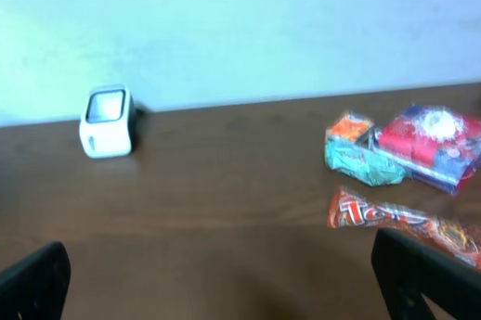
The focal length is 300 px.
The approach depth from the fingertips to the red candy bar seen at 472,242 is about 18.2 cm.
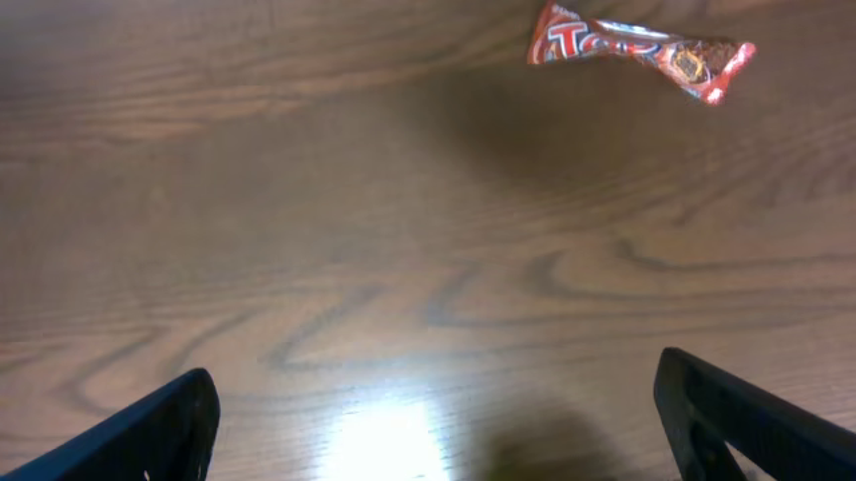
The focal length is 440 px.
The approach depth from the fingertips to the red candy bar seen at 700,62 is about 31.5 cm.
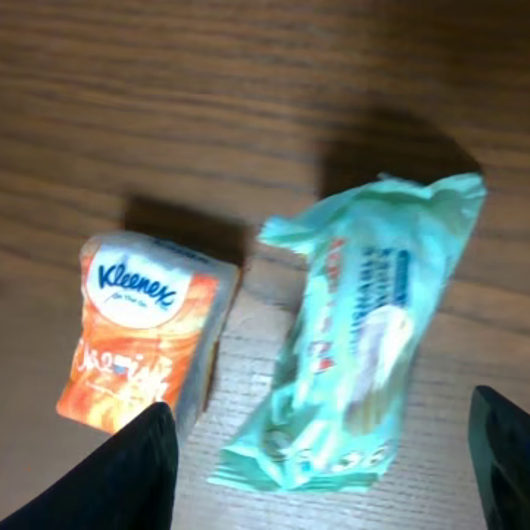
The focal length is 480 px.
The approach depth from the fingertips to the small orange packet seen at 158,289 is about 7.4 cm.
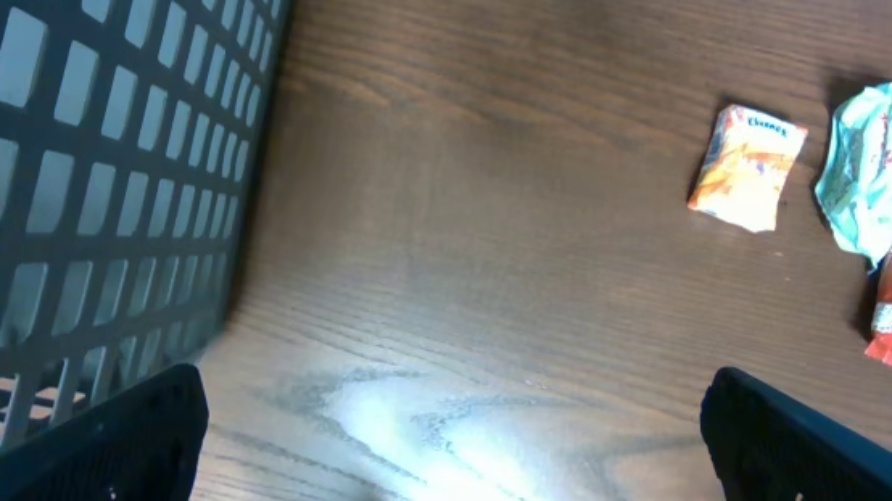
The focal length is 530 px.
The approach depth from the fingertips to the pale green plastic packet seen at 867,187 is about 23.3 cm.
